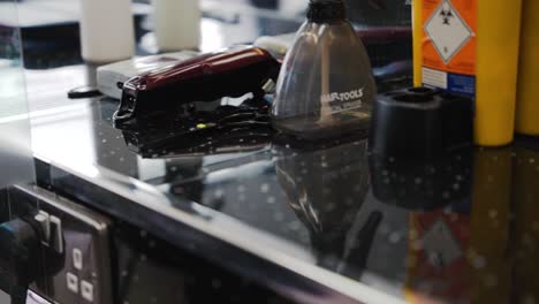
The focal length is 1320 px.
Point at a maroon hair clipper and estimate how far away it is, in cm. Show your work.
Pixel: (198, 82)
Opposite edges: (120, 103), (278, 61)
Apparent size = sqrt((278 - 120)**2 + (103 - 61)**2) = 163 px
True size ~ 15.5 cm
Distance = focal length * true size / apparent size = 1320 * 15.5 / 163 = 125.5 cm
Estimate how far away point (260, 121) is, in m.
1.235
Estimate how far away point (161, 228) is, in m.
1.035
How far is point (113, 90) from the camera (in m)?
1.366
